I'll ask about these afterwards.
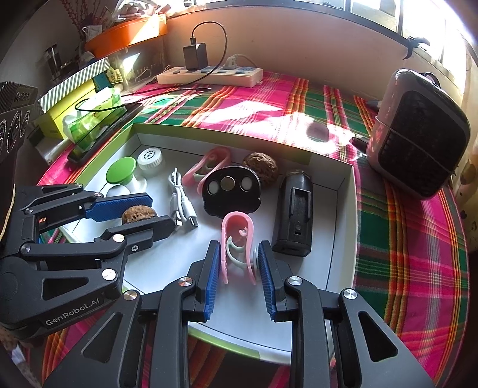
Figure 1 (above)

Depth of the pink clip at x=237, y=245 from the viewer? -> Maybe 12.0cm.
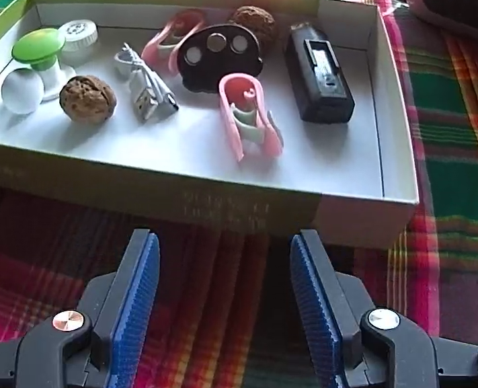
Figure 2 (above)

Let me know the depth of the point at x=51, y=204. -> That's 18.2cm.
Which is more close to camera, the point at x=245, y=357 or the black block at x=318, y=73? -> It looks like the point at x=245, y=357 is nearer.
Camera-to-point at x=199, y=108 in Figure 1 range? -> Looks like 25.8cm.
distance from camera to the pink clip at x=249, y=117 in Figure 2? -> Roughly 19.8cm from the viewpoint.
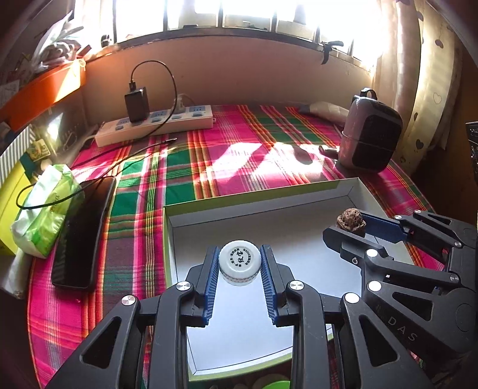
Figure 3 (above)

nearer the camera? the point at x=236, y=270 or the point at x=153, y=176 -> The point at x=236, y=270 is the nearer one.
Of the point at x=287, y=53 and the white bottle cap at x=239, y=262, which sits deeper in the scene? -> I think the point at x=287, y=53.
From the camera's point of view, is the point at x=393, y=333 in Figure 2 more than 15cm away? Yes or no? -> no
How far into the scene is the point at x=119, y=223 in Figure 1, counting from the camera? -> Depth: 14.4cm.
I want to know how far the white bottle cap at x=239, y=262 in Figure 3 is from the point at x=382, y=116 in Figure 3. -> My estimate is 29.5cm.
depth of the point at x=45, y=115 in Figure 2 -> Its depth is about 21.2cm.
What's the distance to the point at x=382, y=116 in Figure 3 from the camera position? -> Depth: 19.6cm.
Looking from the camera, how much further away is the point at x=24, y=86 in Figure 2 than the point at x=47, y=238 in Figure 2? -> 2.7cm, approximately.
